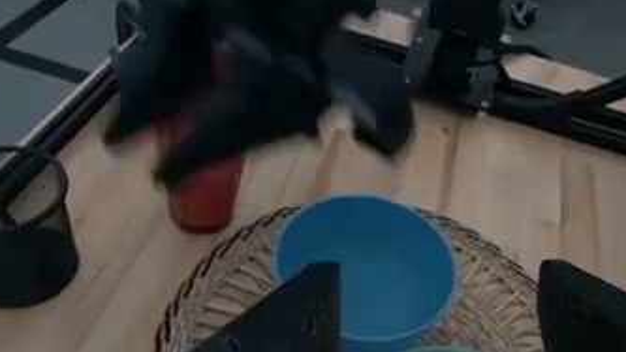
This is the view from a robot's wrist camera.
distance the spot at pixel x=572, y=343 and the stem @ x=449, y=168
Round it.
I don't see the stem anywhere in the frame.
Check whether the camera can see a red cup. Return a boolean.
true
